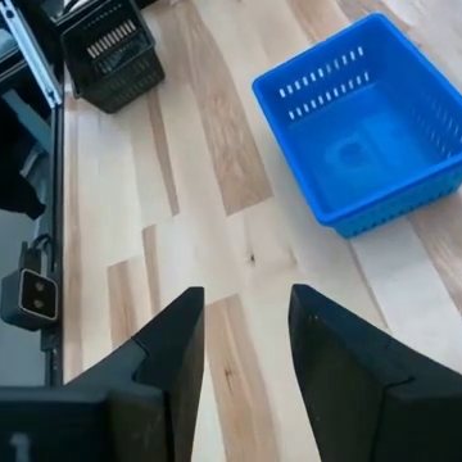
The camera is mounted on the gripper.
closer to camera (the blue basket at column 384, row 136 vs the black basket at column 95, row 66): blue basket
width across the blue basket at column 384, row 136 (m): 0.11
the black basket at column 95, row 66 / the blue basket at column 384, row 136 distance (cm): 44
